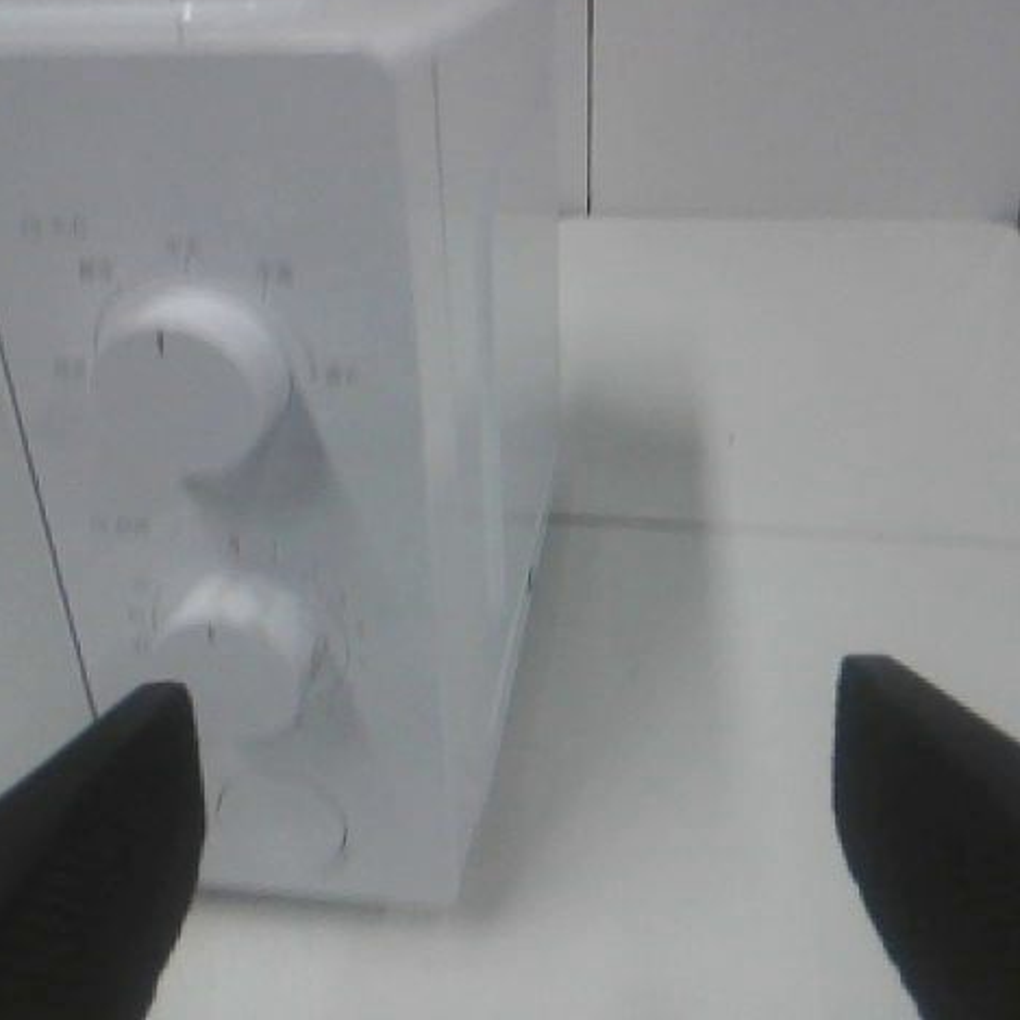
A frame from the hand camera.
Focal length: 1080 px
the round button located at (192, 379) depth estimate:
21.4 cm.
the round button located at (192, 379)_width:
3.8 cm.
